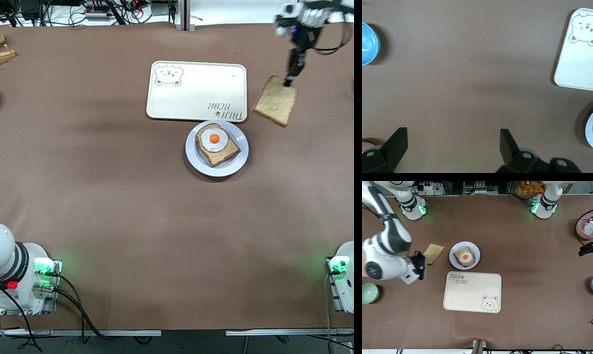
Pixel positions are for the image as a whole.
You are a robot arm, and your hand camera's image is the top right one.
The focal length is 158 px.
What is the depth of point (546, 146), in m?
0.627
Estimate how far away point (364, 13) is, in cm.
49.8
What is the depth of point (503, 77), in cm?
56.0
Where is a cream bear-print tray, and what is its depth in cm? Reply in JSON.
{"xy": [576, 67], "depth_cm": 55.9}
